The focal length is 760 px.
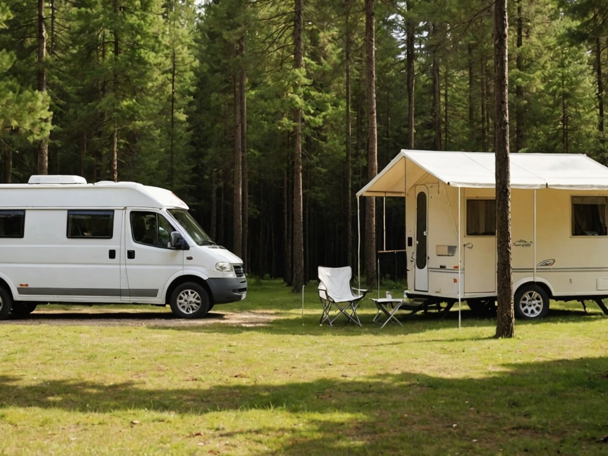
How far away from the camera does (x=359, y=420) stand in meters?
5.95

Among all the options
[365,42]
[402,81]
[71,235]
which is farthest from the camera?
[402,81]

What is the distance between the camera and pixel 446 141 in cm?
3459

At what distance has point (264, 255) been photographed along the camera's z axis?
44846 mm

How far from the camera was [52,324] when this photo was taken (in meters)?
12.9

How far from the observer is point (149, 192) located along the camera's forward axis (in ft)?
45.0

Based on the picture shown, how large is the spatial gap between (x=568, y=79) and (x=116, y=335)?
2151 centimetres

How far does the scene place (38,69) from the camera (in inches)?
799

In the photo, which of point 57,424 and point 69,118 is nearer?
point 57,424

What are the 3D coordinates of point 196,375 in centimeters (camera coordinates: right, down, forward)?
(-112, 155, 791)

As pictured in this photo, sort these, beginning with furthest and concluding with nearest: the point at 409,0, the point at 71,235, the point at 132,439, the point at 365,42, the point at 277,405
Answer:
1. the point at 409,0
2. the point at 365,42
3. the point at 71,235
4. the point at 277,405
5. the point at 132,439

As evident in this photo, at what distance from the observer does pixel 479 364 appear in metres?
8.68

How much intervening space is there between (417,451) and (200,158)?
34607mm

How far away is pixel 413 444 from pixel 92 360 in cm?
477

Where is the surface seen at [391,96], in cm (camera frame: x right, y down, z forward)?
(419, -631, 3665)

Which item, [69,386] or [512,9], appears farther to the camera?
[512,9]

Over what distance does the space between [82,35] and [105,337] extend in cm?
1560

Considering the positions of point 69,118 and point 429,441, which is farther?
point 69,118

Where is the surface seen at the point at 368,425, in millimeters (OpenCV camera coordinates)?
(490, 1507, 5811)

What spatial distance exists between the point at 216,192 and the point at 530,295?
95.1 ft

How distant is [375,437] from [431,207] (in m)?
9.13

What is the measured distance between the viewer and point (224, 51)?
102 ft

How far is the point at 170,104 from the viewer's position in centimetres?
3471
